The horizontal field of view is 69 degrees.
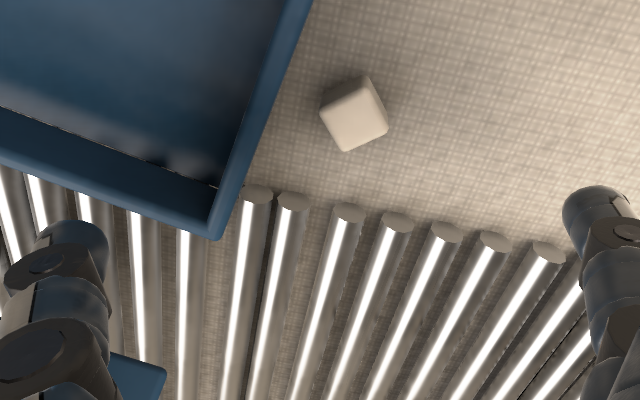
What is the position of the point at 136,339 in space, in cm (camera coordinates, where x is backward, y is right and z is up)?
(-27.3, -10.8, -8.2)

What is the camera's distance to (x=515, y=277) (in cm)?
23.0

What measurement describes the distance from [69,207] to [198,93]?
10.2 cm

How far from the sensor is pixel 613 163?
20.0cm

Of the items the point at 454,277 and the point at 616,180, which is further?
the point at 454,277

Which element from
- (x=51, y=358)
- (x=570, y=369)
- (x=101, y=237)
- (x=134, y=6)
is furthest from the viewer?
(x=570, y=369)

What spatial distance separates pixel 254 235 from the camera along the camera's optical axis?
0.218 meters

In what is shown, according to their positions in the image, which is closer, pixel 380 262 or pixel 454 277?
pixel 380 262

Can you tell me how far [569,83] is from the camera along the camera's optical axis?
182mm

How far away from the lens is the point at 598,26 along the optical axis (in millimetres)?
169

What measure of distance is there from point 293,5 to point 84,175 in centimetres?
10.6

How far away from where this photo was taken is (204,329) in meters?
0.284

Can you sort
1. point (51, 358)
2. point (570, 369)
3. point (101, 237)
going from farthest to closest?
point (570, 369) → point (101, 237) → point (51, 358)

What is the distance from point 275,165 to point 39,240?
106 mm

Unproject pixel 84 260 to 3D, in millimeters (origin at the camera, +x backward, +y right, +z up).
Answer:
(-114, -58, -15)

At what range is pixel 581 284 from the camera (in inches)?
4.50

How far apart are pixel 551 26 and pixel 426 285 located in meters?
0.125

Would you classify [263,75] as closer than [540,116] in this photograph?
Yes

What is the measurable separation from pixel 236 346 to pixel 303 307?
45 mm

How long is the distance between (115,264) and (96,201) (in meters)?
0.046

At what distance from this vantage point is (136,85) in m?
0.192

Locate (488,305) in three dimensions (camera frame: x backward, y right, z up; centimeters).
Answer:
(-25.4, 9.3, -5.8)

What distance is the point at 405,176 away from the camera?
0.211m
